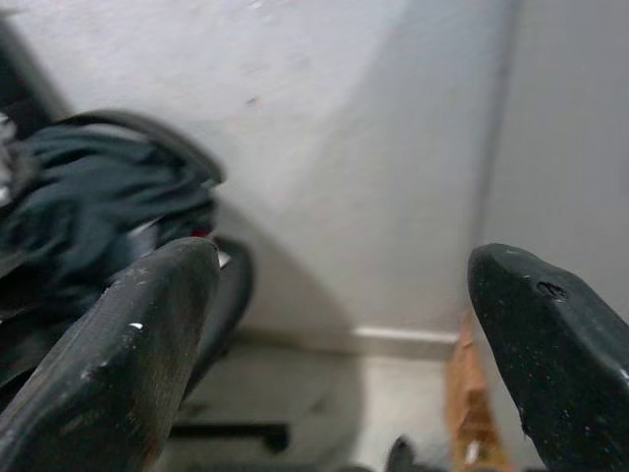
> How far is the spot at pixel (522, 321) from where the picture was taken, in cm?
7.7
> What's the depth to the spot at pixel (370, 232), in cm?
80.6
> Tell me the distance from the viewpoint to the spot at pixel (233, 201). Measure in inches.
31.8
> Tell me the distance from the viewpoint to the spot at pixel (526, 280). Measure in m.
0.077
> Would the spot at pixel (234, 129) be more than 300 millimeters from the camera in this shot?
Yes
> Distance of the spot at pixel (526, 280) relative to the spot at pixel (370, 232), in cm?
73.3
